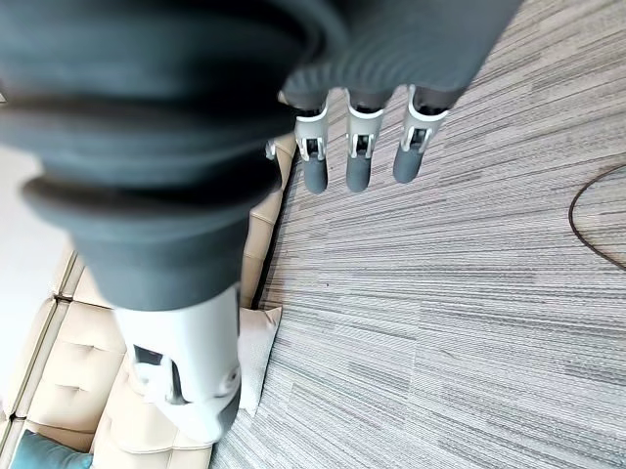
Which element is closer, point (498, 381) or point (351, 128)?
point (351, 128)

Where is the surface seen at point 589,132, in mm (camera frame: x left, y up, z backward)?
(-571, 234, -610)

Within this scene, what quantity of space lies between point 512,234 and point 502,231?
2.1 cm

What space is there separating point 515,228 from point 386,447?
1.919 ft

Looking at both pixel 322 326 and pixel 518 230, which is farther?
pixel 322 326

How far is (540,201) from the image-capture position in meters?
0.646

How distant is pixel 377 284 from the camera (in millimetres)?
917

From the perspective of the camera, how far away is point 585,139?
2.011ft

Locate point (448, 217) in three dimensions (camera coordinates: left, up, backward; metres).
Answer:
(-0.383, 0.086, -0.802)

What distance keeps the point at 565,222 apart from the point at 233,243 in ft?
2.476

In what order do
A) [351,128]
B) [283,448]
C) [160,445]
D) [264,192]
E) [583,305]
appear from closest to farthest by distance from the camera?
1. [264,192]
2. [351,128]
3. [583,305]
4. [283,448]
5. [160,445]

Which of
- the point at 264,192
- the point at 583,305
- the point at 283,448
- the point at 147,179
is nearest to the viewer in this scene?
the point at 147,179

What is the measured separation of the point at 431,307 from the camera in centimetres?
76.5

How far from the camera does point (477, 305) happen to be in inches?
26.92

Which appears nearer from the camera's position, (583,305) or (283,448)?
(583,305)

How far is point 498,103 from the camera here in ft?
2.581

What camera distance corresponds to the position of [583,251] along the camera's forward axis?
56.6cm

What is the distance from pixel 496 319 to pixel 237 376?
69.5 cm

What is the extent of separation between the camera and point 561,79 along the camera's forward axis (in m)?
0.680

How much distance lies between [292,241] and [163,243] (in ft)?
4.274

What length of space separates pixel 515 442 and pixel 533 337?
0.190 m

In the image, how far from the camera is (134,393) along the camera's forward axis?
1.185 m

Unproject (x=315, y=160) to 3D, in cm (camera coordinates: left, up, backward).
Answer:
(-0.8, 4.7, -16.0)
